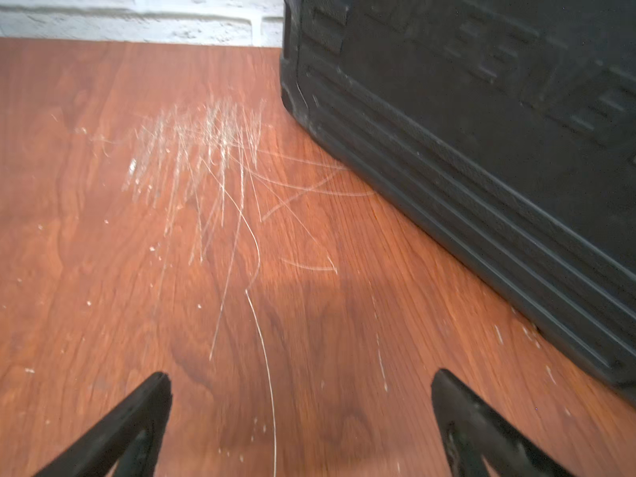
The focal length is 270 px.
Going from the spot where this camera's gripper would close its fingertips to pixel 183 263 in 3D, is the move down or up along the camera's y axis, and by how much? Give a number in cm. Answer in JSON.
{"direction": "up", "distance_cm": 3.4}

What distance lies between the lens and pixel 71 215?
0.594ft

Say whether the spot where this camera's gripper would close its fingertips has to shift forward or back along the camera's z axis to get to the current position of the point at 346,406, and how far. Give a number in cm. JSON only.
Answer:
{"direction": "forward", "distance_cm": 5.4}

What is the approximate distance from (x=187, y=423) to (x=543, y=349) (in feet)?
0.715

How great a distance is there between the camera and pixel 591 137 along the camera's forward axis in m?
0.120

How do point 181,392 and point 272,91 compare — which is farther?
point 272,91

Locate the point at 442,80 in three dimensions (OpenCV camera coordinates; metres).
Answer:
(0.067, -0.080, 0.149)

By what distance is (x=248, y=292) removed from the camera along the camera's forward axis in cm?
17.2

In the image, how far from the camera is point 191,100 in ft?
0.848

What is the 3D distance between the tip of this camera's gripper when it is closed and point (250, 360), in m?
0.068

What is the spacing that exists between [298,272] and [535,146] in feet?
0.468

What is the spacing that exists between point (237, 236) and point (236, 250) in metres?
0.011

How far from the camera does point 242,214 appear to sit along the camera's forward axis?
201 millimetres

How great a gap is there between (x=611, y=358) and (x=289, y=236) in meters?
0.199

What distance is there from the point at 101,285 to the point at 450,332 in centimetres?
22.4

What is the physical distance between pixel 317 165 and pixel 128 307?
17.1 cm

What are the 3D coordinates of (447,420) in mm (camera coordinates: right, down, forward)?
(41, 55, 90)

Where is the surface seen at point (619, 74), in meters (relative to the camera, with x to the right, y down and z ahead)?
(0.113, -0.057, 0.107)

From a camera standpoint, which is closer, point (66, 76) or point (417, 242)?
point (417, 242)

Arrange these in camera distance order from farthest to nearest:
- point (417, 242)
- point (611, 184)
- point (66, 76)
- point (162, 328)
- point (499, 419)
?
point (66, 76), point (417, 242), point (162, 328), point (611, 184), point (499, 419)

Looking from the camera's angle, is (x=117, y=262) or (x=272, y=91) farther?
(x=272, y=91)

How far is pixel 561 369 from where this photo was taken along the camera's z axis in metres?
0.178

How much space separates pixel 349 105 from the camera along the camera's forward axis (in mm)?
197

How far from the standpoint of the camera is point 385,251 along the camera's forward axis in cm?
20.2

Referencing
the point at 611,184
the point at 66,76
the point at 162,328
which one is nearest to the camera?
the point at 611,184

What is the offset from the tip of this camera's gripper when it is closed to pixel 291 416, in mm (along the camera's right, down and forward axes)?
(-9, 39, 47)

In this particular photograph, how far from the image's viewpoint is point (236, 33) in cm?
33.7
